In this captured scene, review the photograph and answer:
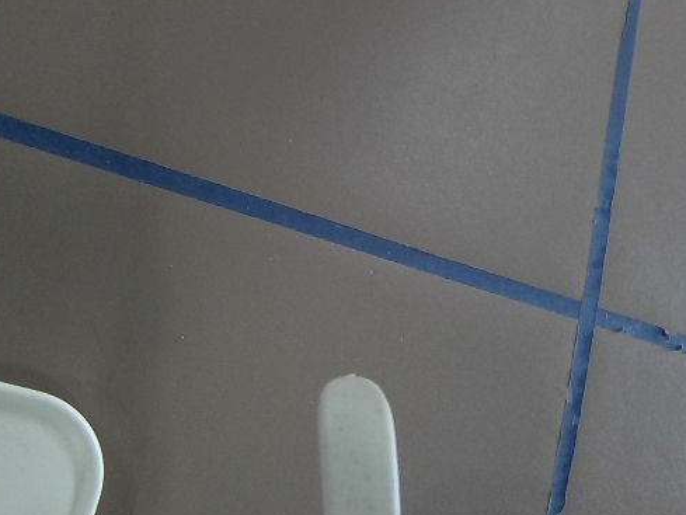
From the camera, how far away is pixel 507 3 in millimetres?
360

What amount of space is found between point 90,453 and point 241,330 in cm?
8.0

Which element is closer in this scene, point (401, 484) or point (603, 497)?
point (401, 484)

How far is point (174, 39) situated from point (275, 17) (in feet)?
0.17

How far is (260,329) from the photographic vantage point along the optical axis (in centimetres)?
29.1

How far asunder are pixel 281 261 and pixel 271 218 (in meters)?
0.02

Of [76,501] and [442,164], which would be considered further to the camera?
[442,164]

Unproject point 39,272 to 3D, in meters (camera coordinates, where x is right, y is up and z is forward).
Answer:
(-0.126, -0.006, 0.266)

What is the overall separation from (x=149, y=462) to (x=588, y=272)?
23.9 cm

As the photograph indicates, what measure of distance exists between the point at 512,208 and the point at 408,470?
142 mm

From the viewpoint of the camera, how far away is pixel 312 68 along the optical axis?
0.32m

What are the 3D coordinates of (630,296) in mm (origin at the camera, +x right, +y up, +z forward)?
(154, -21, 356)

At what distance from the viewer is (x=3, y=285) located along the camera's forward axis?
0.26 m

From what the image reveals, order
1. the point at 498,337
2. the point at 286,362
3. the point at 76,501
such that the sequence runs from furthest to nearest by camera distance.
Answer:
the point at 498,337 > the point at 286,362 > the point at 76,501

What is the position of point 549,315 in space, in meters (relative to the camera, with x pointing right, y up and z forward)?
(0.106, -0.030, 0.338)

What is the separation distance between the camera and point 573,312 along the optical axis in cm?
34.3

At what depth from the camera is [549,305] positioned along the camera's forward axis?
1.112ft

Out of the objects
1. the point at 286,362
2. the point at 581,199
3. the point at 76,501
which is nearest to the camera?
the point at 76,501

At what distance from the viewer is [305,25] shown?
32.1 centimetres

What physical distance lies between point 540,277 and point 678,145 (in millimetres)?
124

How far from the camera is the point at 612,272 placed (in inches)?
13.96

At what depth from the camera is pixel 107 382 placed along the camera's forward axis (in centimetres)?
26.7
